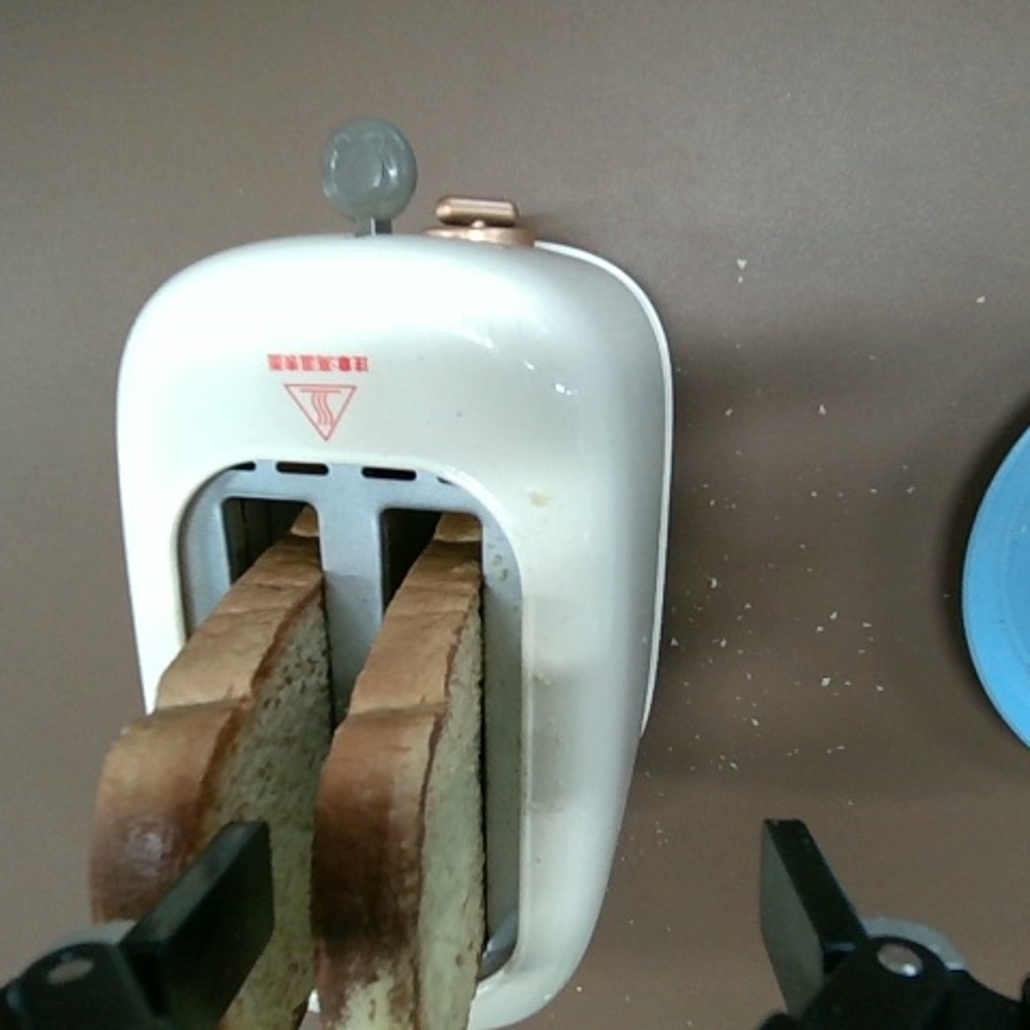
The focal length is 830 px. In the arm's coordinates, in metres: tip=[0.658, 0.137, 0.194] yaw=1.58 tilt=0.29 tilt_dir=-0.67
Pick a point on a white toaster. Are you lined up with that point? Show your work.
White toaster: at (391, 406)
Where the gripper would land: (559, 731)
Gap right in the picture: about -0.036 m
Gap up in the picture: about 0.078 m
Picture right, in the arm's axes = (cos(yaw), sin(yaw)) = (cos(1.58), sin(1.58)) = (-0.009, 1.000)
Picture up, in the arm's axes = (-sin(yaw), cos(yaw)) = (-1.000, -0.009)
Move = gap right * picture right + gap up * picture up = -0.036 * (-0.009, 1.000) + 0.078 * (-1.000, -0.009) = (-0.078, -0.037) m
Goal = tip + move = (0.658, 0.137) + (-0.078, -0.037) = (0.580, 0.100) m
Distance to move = sqrt((-0.078)^2 + (-0.037)^2) = 0.086 m
Lined up (within 0.02 m)? 0.086 >= 0.02, so no
